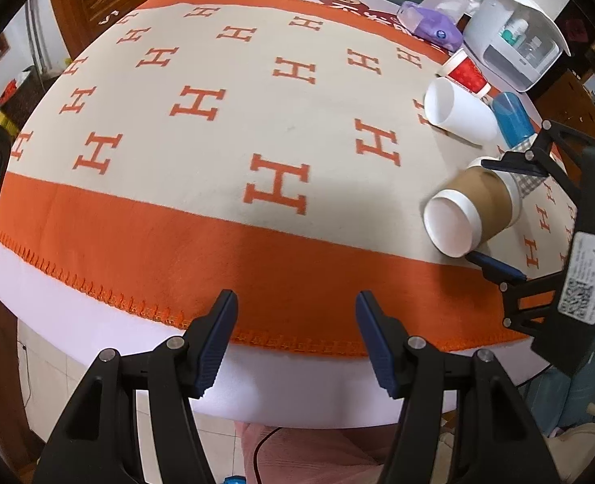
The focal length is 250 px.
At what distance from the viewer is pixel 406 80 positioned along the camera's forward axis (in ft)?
0.87

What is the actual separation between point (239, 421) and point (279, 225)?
14.6 centimetres

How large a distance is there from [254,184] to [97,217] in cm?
13.3

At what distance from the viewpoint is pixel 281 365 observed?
0.15 metres

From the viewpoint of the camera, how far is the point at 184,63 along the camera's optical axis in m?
0.21

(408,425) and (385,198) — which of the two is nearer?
(408,425)

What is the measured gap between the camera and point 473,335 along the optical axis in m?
0.18

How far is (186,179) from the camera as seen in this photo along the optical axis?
173 millimetres

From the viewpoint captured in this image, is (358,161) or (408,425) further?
(358,161)

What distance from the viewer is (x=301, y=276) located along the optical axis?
170mm

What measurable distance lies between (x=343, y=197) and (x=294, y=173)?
1.68 inches

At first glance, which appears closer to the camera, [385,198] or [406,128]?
[385,198]

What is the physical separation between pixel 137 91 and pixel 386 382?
0.31m

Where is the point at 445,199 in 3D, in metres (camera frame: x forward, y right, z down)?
(0.178, 0.123, -0.034)

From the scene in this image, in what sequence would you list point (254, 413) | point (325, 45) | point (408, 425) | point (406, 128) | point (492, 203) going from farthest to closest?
point (325, 45), point (406, 128), point (492, 203), point (254, 413), point (408, 425)

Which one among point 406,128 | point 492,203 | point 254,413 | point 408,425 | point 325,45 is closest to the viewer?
point 408,425

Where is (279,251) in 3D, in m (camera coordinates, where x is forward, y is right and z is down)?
(0.172, -0.012, 0.007)

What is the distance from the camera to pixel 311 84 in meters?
0.22

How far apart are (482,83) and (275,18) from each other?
340mm

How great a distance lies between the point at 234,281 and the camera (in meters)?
0.16

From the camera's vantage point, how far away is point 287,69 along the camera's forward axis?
226 mm

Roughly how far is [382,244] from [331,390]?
117mm

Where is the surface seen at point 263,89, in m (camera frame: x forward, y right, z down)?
(0.211, -0.034, -0.150)
